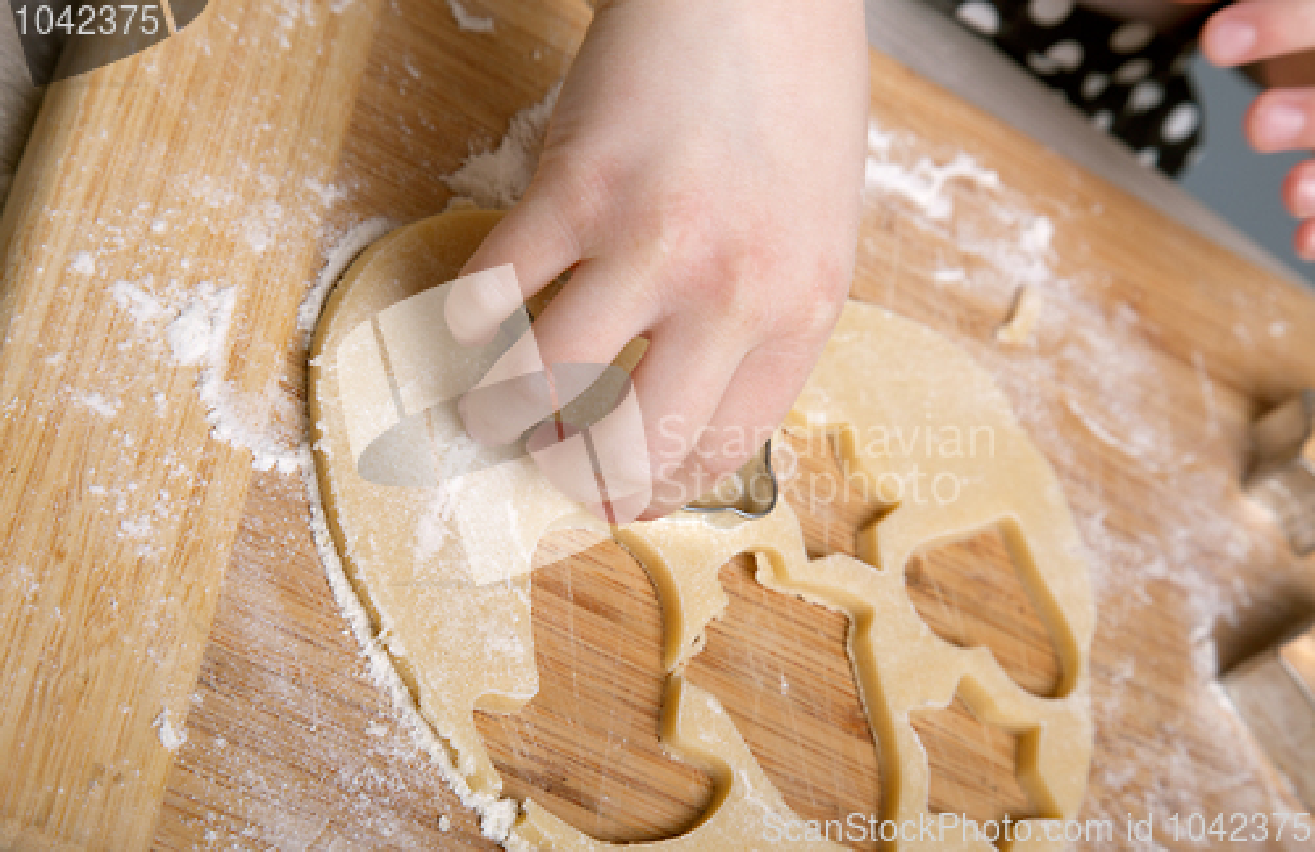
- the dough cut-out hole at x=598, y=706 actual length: 6.9 cm.
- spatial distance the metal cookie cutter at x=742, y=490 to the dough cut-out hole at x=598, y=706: 6.0 cm.
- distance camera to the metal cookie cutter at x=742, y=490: 31.0 cm.
